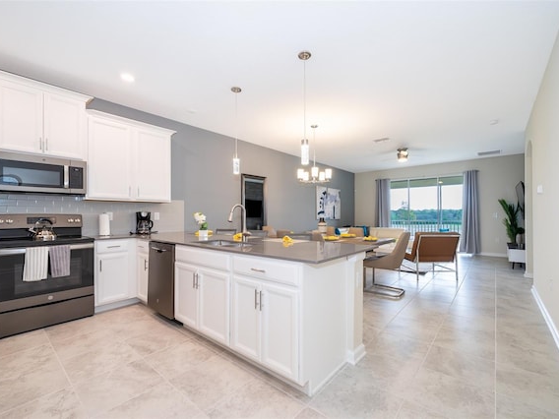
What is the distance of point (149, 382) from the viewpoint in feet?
6.03

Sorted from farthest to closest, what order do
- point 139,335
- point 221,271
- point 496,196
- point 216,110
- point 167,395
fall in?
point 496,196
point 216,110
point 139,335
point 221,271
point 167,395

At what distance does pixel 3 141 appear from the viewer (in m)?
2.61

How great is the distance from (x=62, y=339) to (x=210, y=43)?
3017 millimetres

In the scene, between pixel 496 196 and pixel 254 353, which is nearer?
pixel 254 353

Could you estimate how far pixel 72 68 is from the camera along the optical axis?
9.22 feet

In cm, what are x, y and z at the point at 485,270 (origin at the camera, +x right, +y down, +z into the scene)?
(416, 124, 520)

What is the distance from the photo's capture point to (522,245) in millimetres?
5432

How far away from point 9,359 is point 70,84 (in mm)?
2872

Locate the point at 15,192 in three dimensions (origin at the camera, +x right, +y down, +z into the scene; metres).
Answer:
(-2.75, -0.18, 2.81)

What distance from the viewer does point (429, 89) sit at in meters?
3.20

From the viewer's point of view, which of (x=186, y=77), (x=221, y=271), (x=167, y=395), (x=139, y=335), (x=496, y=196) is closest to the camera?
(x=167, y=395)

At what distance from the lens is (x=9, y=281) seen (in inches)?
97.6

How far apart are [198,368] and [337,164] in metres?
7.09

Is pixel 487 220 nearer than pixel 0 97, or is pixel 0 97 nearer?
pixel 0 97

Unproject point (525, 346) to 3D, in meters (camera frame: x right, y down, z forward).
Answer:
(2.11, 1.18, 2.21)

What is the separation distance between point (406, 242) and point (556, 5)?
2698mm

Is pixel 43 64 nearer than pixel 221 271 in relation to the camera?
No

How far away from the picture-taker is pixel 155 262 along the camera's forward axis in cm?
291

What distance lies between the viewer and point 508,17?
202 cm

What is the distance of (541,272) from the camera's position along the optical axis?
310cm

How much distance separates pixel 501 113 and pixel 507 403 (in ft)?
13.3

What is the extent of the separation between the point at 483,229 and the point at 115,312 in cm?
865
